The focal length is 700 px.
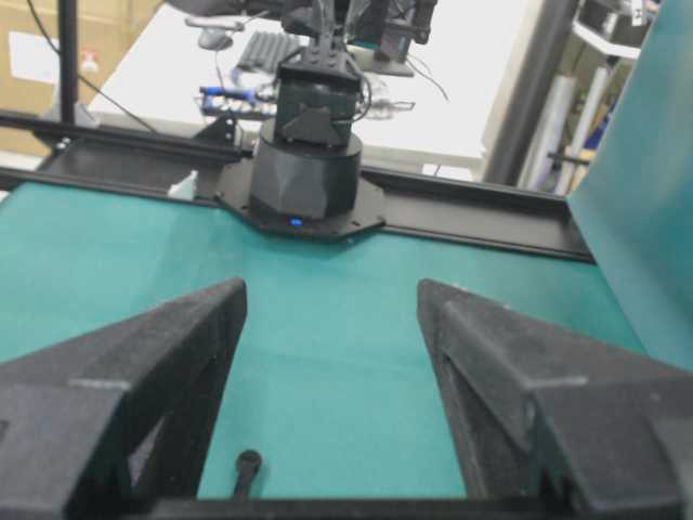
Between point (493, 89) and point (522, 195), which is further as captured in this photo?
point (493, 89)

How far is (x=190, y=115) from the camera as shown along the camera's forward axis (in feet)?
4.361

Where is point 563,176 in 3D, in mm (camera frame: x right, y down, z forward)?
(1057, -444, 3358)

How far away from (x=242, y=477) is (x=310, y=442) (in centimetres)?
7.0

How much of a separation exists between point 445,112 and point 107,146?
33.24 inches

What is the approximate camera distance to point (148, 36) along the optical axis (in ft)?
5.752

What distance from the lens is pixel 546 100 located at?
3.584 meters

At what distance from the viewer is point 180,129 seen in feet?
4.252

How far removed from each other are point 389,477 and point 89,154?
62.7 centimetres

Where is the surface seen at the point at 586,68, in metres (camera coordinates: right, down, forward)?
(1.434, -1.180, 4.126)

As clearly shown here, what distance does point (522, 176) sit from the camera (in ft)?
12.600

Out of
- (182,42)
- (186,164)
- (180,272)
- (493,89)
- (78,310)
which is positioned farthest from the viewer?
(493,89)

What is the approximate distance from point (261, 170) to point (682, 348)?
0.489 meters

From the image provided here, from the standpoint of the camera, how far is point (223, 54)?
1703 millimetres

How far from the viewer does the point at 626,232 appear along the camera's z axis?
82.4 cm

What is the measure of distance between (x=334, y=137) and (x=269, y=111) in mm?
618

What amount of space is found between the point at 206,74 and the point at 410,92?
47.5 cm

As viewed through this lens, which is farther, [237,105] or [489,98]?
[489,98]

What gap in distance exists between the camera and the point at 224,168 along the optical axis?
0.907 metres

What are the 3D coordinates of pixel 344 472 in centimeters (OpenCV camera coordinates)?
(0.1, 14.8, 50.6)

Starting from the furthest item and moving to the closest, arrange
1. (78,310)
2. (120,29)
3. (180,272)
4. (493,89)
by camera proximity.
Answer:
(493,89)
(120,29)
(180,272)
(78,310)

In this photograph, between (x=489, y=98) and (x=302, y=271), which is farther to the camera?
(x=489, y=98)

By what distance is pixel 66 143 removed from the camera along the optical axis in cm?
94.4
